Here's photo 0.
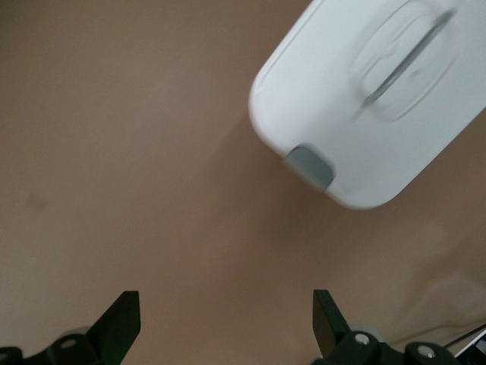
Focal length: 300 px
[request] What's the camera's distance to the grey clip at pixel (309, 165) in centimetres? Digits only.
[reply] 35.1
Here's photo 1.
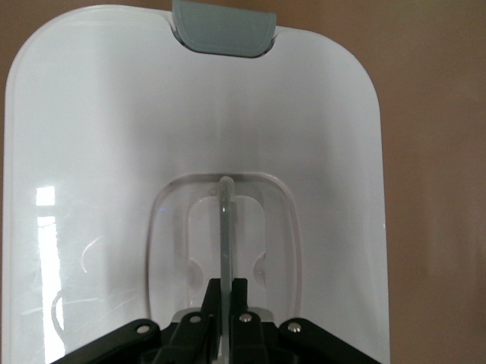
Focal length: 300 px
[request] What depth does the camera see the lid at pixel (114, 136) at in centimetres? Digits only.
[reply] 19.3
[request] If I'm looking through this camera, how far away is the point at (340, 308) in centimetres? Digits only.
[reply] 21.4
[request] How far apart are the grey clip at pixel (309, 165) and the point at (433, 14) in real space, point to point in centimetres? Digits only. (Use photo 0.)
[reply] 21.2
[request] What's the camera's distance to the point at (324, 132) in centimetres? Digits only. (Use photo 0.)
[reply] 34.7
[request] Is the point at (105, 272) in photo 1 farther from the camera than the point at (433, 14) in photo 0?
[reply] no
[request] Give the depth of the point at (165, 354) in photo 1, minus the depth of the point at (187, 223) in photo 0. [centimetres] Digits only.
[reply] -43.1
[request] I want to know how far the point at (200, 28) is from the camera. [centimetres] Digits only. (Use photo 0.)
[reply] 43.2
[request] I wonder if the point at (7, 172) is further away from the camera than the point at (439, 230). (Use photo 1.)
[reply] no
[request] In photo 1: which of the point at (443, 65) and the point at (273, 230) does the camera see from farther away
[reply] point at (443, 65)
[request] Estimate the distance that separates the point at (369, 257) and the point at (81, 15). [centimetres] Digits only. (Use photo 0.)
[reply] 63.8
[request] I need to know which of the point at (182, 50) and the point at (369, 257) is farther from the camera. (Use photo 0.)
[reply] point at (369, 257)
